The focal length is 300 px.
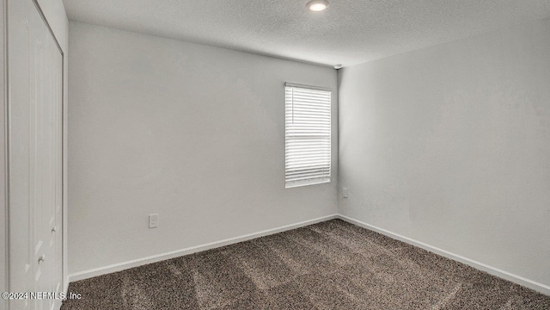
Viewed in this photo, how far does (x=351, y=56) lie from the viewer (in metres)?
3.54

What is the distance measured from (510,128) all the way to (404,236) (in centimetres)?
159

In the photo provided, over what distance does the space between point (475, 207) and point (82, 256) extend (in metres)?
3.63

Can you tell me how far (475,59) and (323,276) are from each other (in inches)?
96.3

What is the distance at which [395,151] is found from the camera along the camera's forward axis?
353cm

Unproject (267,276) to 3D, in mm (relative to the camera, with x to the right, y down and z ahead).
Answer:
(-65, 1085, 2645)

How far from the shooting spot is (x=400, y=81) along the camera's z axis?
3.43 m

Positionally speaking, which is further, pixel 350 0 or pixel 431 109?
pixel 431 109

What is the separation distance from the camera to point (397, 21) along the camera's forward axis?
2.44 metres

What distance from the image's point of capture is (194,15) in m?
2.35

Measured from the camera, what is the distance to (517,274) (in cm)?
256

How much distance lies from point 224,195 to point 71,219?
1414 millimetres

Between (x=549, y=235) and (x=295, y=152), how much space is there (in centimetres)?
256

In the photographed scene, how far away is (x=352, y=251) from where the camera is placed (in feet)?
10.5

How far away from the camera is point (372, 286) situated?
2.50 meters

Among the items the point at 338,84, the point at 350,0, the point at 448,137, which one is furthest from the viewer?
the point at 338,84

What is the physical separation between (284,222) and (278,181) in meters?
0.56

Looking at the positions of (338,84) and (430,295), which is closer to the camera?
(430,295)

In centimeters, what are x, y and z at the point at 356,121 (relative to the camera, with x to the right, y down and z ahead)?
(110, -45, 402)

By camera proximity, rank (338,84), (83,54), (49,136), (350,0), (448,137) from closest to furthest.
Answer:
1. (49,136)
2. (350,0)
3. (83,54)
4. (448,137)
5. (338,84)

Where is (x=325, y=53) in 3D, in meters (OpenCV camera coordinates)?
(0.58, -1.17, 3.44)

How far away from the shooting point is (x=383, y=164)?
3.69 metres

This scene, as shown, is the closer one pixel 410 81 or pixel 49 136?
pixel 49 136
